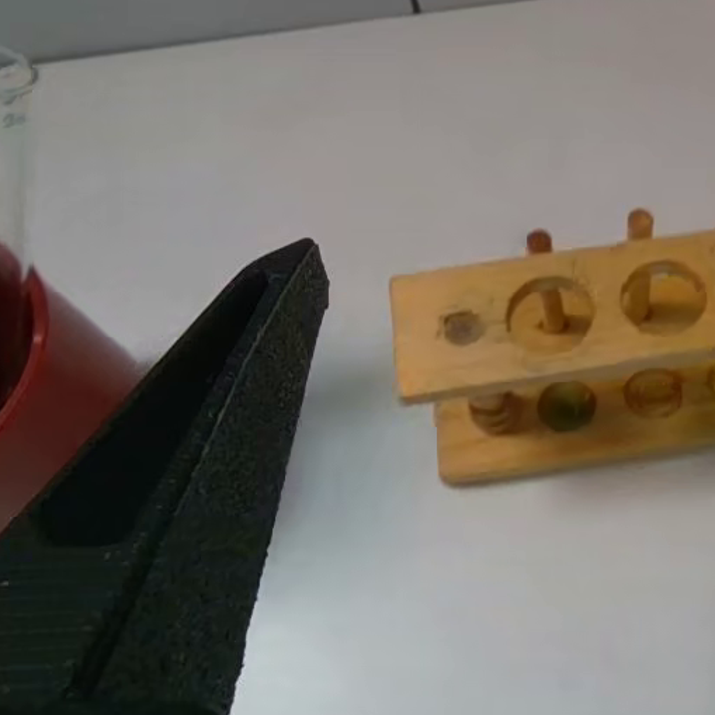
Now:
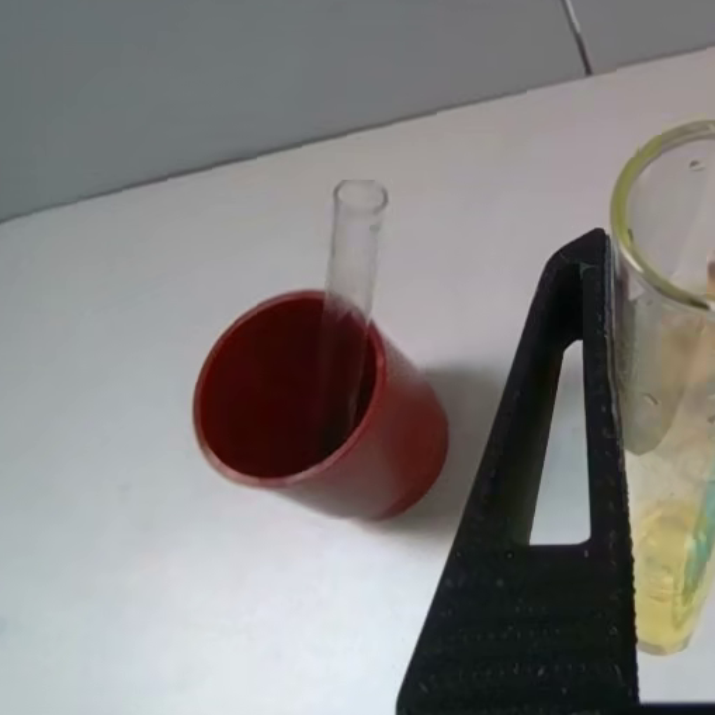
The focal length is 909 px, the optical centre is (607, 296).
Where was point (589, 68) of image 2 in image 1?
[416, 4]
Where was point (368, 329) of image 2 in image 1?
[26, 284]
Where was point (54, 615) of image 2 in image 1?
out of view
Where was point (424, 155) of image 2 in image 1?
[197, 88]
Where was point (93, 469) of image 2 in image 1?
out of view
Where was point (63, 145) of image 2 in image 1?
out of view
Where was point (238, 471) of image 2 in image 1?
out of view
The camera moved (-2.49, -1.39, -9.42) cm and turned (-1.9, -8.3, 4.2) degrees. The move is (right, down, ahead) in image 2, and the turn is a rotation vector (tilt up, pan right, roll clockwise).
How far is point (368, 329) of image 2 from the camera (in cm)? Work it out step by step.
Match in image 1: (26, 284)
Lens distortion: small
Corrected for the turn = (26, 284) rotated by (1.9, 8.3, -4.2) degrees = (196, 291)
Disparity in x = 196 − 368 = -172 px
Pixels from centre = 196 − 607 = -411 px
Depth = (focal length × move right − pixels from centre × move ahead) ÷ disparity = (909 × (-2.49) − (-411) × (-9.42)) ÷ (-172) = (-2263.41 − 3871.62) ÷ (-172) = -6135.03 ÷ (-172) = 35.7 cm
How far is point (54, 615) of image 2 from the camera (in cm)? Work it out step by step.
Match in image 1: out of view, so can't triangulate
Estimated depth ≈ 43.4 cm
